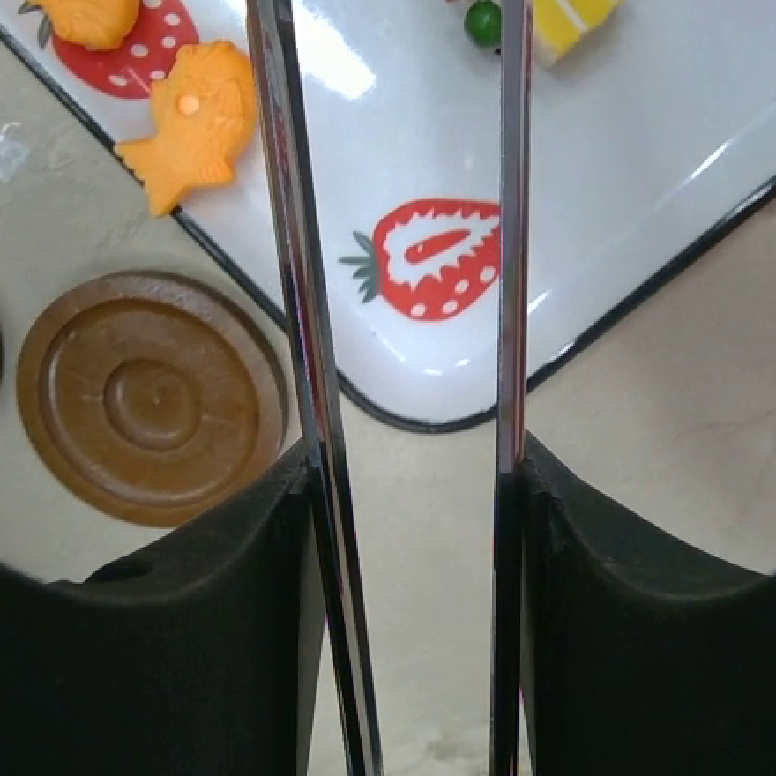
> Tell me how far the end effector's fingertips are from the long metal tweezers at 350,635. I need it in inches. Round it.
2 in.
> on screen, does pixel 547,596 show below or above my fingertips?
Below.
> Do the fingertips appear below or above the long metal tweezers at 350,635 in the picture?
Above.
